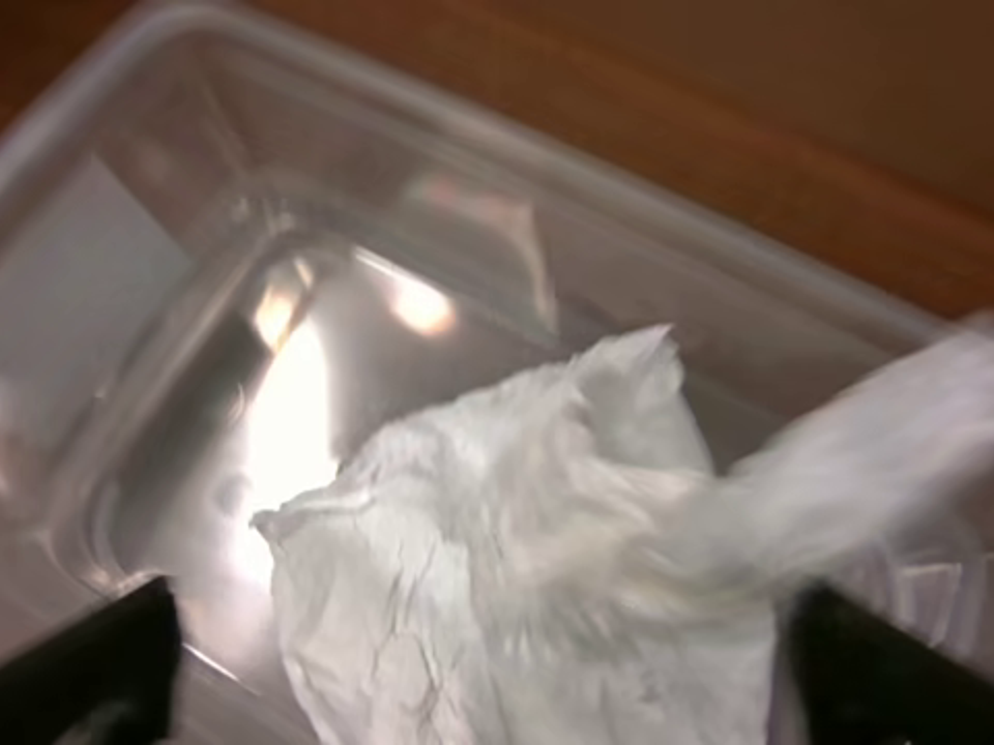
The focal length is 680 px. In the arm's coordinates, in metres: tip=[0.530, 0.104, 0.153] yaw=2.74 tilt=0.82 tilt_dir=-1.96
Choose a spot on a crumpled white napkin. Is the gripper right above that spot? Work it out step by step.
Crumpled white napkin: at (531, 541)
Going straight down, the gripper lands at: (490, 621)
Gap right in the image ≈ 0.014 m
Gap up in the image ≈ 0.024 m
Image right, in the arm's axes = (cos(yaw), sin(yaw)) = (cos(2.74), sin(2.74)) = (-0.920, 0.391)
Image up, in the arm's axes = (-sin(yaw), cos(yaw)) = (-0.391, -0.920)
Move = gap right × image right + gap up × image up = 0.014 × (-0.920, 0.391) + 0.024 × (-0.391, -0.920) = (-0.022, -0.017) m
New position = tip + move = (0.530, 0.104) + (-0.022, -0.017) = (0.508, 0.087) m
Distance to move = √((-0.022)² + (-0.017)²) = 0.028 m
Lined up (within 0.02 m)? 0.028 ≥ 0.02, so no
